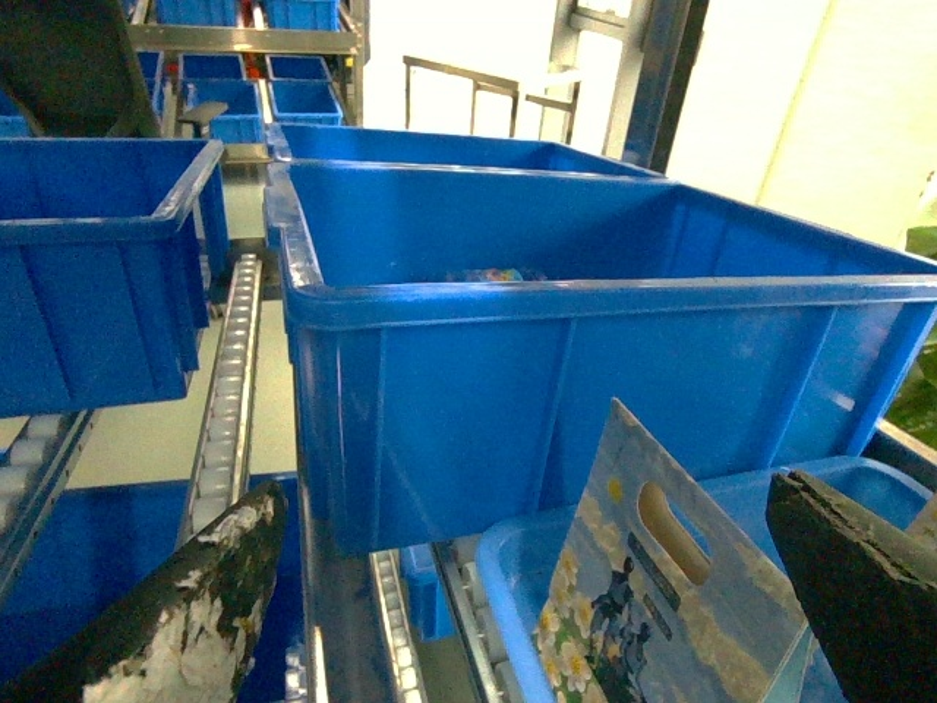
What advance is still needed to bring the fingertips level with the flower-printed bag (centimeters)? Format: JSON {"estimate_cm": 7.1}
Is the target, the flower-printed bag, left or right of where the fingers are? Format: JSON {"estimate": "right"}
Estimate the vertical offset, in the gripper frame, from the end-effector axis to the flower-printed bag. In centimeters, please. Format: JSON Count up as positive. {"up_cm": -12.5}
